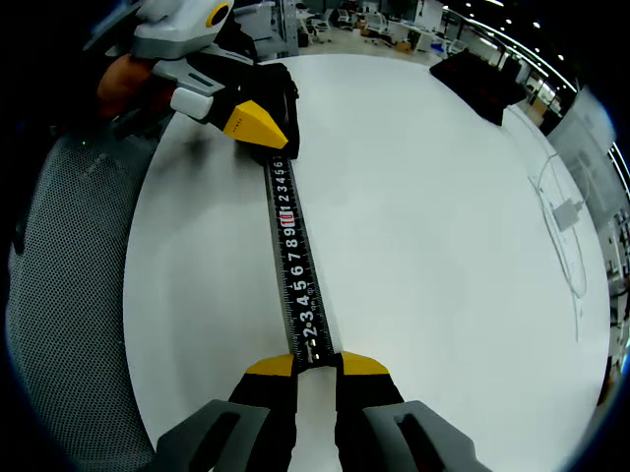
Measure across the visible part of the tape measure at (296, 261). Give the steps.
Physical size ≈ 2.2 cm
Edge pixels: (276, 266), (311, 258)
Size in pixels = sqrt((311 - 276)^2 + (266 - 258)^2) = 36 px
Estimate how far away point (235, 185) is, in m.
0.176
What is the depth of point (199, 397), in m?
0.112
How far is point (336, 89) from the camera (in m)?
0.238
